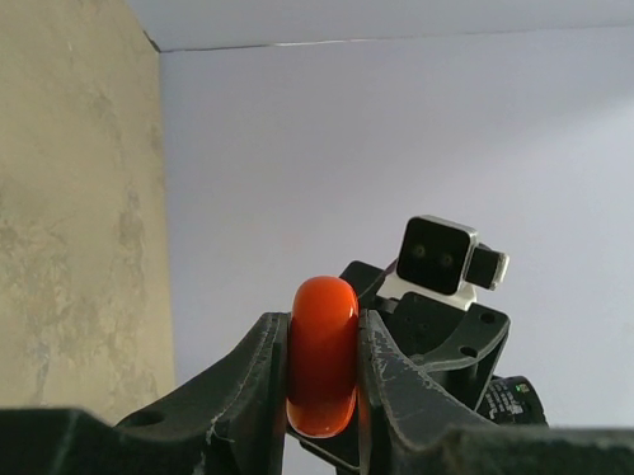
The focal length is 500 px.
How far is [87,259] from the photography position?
47.0 cm

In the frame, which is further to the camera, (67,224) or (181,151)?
(181,151)

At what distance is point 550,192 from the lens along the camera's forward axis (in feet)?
2.621

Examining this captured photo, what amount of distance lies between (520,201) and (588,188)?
0.410 feet

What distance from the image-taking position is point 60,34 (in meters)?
0.455

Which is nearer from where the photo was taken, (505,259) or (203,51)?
(505,259)

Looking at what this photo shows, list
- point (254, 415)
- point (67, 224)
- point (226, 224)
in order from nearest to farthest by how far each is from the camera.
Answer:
point (254, 415)
point (67, 224)
point (226, 224)

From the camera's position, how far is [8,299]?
346mm

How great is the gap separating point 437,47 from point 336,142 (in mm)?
246

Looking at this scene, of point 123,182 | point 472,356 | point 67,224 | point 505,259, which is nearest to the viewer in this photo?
point 472,356

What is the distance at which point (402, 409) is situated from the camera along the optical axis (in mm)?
78

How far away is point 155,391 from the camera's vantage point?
0.632 metres

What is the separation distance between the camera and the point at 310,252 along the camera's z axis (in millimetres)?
773

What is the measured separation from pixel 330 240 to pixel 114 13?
0.418m

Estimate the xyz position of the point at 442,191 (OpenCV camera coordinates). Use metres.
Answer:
(0.205, -0.075, 0.795)

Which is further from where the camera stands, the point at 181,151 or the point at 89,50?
the point at 181,151

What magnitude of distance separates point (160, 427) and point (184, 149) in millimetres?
765

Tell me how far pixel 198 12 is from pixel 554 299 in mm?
702

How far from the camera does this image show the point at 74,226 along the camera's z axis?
0.450m

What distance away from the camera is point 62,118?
44.6 cm

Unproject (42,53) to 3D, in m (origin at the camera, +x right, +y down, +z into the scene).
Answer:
(-0.227, -0.152, 0.421)

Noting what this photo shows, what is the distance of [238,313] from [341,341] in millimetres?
638

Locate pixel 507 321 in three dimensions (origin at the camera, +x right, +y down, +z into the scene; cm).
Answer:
(9.7, 4.3, 24.6)
